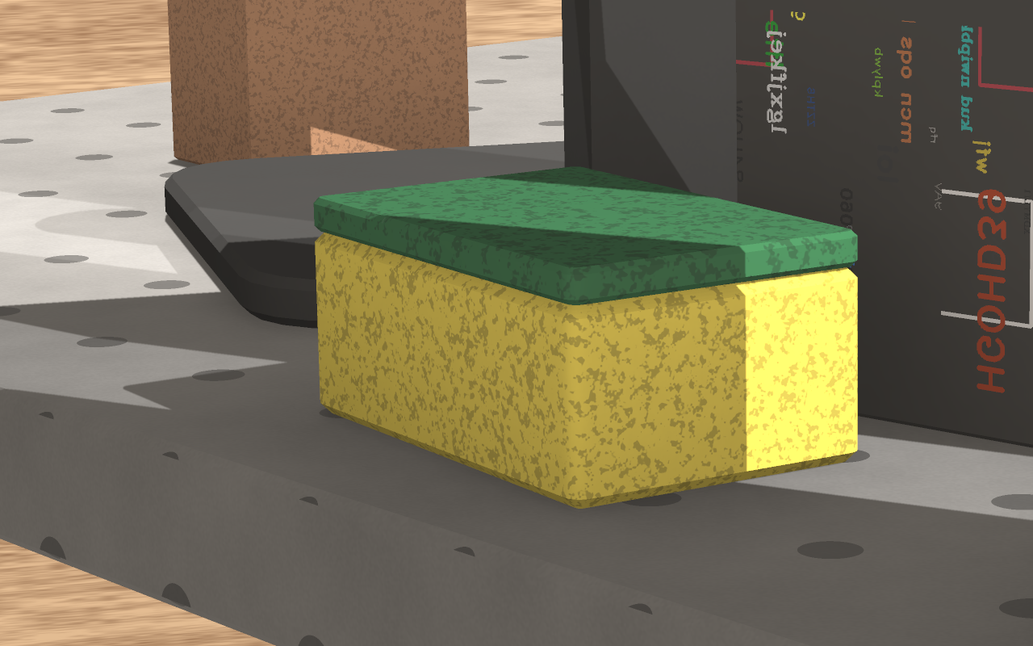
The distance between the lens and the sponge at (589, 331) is 53.3 cm.
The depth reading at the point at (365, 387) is 59.3 cm.
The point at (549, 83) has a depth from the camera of 103.8 cm.
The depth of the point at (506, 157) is 83.1 cm.
